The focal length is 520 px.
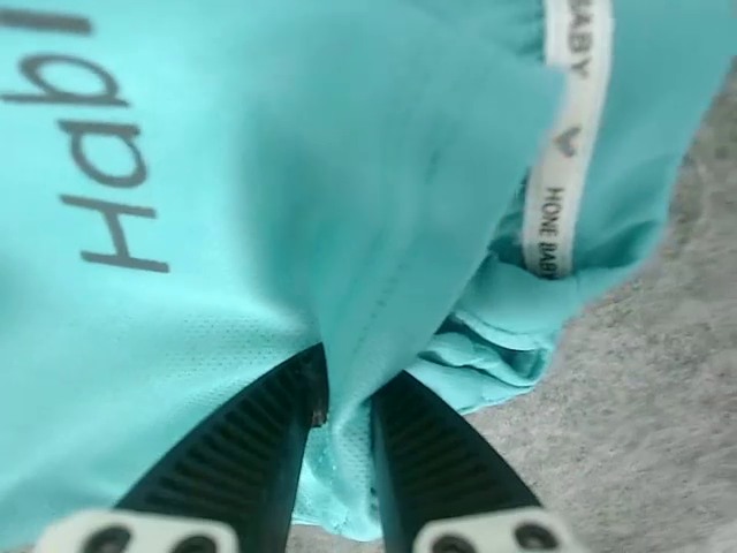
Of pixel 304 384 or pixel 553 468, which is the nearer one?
pixel 304 384

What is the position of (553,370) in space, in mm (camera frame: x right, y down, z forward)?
(52, 28, 156)

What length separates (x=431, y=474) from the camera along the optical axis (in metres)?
0.09

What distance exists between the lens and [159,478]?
85mm

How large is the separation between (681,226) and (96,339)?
0.490 ft

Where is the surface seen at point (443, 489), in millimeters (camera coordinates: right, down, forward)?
(11, 35, 86)

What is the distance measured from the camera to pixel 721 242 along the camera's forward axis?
0.431 feet

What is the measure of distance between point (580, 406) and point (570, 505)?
5.9 cm

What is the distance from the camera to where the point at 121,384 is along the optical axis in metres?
0.14

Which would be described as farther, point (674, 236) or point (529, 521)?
point (674, 236)

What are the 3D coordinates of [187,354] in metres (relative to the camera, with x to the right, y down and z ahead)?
(-0.051, 0.020, 0.137)

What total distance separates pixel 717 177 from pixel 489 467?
8.7 cm

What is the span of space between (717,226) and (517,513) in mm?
95

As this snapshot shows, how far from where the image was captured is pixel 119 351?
0.14m

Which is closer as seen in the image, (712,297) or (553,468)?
(712,297)

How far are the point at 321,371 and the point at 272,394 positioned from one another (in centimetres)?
1.6

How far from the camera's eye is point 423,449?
0.10m

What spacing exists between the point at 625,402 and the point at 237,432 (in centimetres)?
12.7

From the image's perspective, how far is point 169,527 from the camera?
0.233 ft

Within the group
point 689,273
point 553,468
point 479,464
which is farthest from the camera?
point 553,468

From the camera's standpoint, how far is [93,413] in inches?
5.70

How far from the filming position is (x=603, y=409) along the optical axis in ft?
0.55

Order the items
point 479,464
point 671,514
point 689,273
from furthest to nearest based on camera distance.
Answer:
point 671,514, point 689,273, point 479,464
